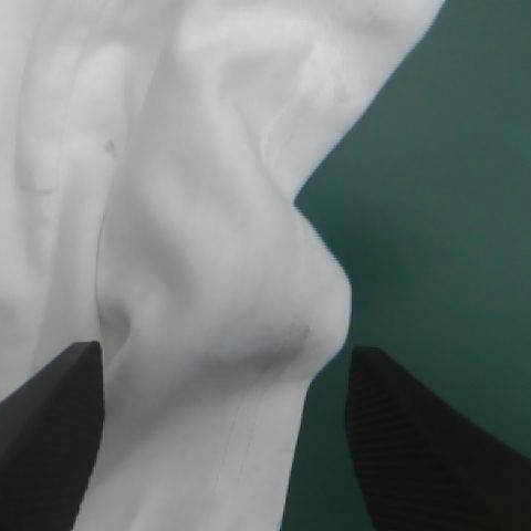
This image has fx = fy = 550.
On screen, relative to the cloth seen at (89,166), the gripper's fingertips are lower.
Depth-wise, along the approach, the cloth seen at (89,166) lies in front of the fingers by 1.5 inches.
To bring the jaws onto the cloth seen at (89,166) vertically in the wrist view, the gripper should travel 1.6 inches up.
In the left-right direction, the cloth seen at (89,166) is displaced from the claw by 1.4 inches left.
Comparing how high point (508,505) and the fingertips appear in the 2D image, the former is lower.
